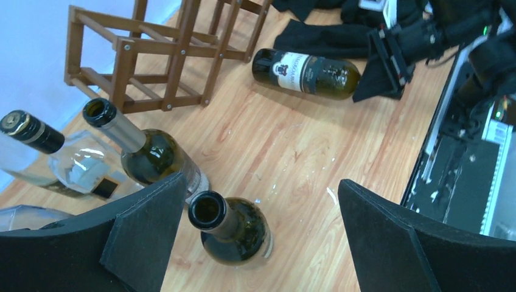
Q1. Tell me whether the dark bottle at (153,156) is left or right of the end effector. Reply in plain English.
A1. With the gripper as reference, the dark bottle at (153,156) sits to the left.

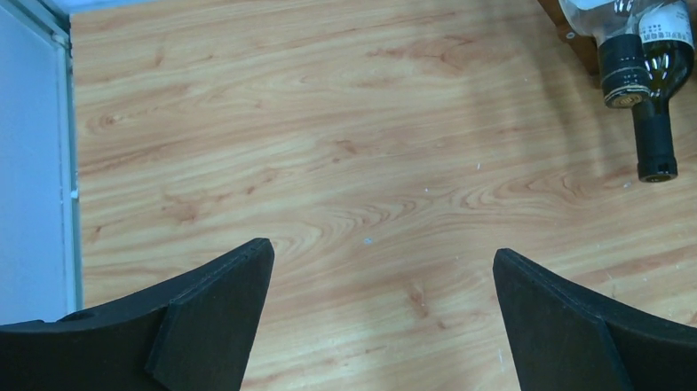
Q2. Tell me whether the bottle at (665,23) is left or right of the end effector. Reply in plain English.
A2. With the gripper as reference, the bottle at (665,23) sits to the right.

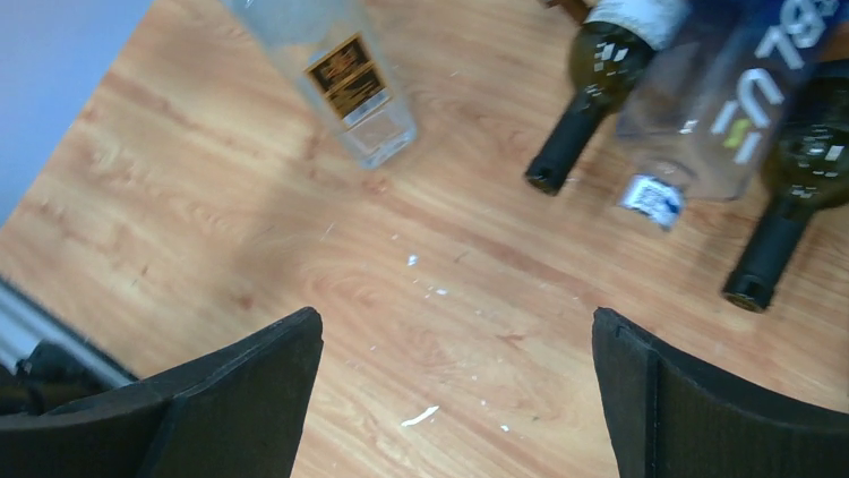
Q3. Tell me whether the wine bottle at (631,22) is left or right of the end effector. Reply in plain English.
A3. With the gripper as reference, the wine bottle at (631,22) sits to the right.

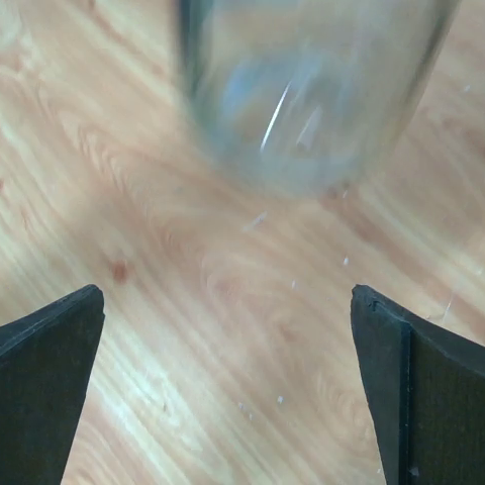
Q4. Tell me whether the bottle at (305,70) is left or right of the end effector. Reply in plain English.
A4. With the gripper as reference, the bottle at (305,70) sits to the right.

